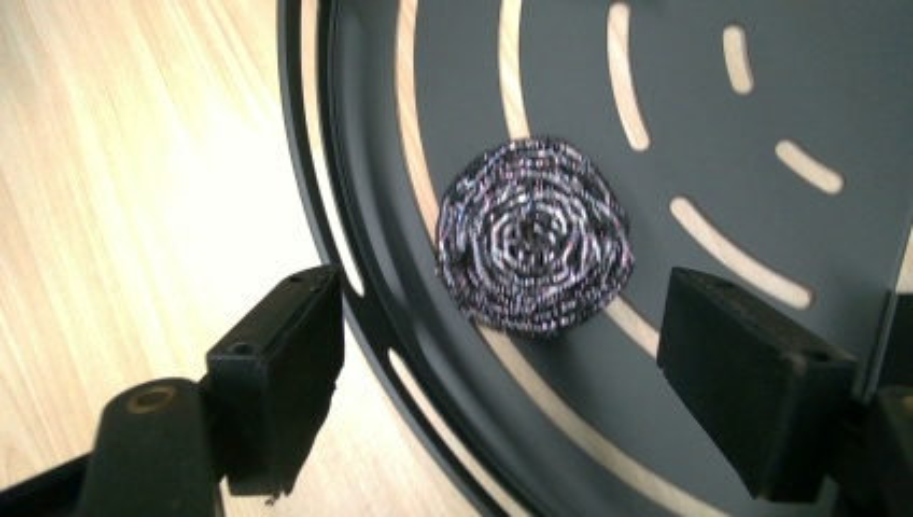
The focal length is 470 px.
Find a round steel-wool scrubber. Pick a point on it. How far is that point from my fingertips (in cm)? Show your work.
Where the fingertips would meet: at (492, 285), depth ≈ 11.2 cm
Round steel-wool scrubber: at (535, 235), depth ≈ 13.0 cm
Forward = object depth - fingertip depth = 13.0 - 11.2 = 1.8 cm
Right of the fingertips ≈ 1.3 cm
Down from the fingertips ≈ -1.3 cm
Total distance = sqrt(forward^2 + right^2 + down^2) = sqrt(1.8^2 + 1.3^2 + (-1.3)^2) = 2.6 cm
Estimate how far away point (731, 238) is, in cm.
16.3
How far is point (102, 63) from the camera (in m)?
0.199
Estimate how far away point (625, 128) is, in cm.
17.0
